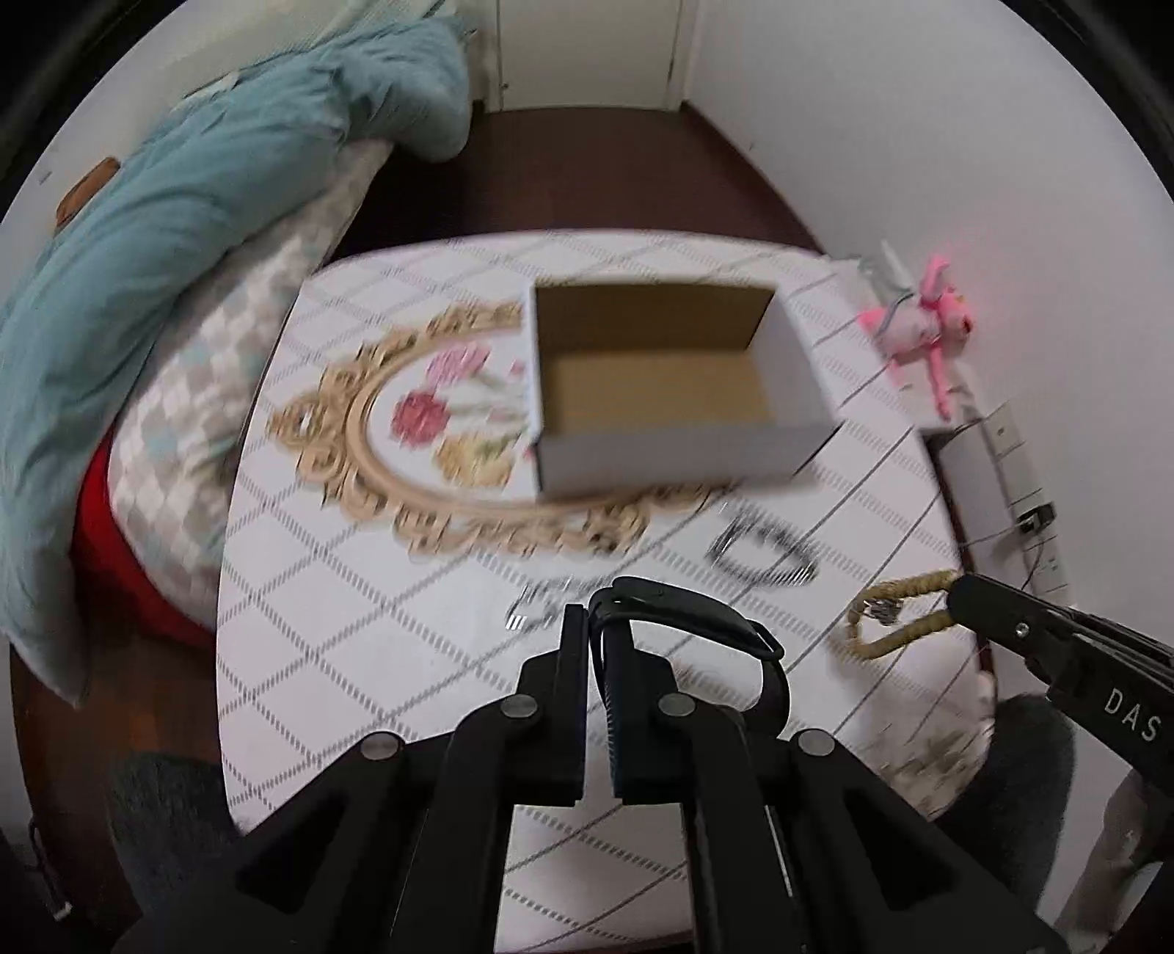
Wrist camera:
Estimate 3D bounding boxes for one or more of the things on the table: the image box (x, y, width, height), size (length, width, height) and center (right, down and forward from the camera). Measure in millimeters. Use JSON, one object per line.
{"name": "white cardboard box", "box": [523, 281, 317, 217], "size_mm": [182, 138, 62], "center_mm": [54, -66, 286]}

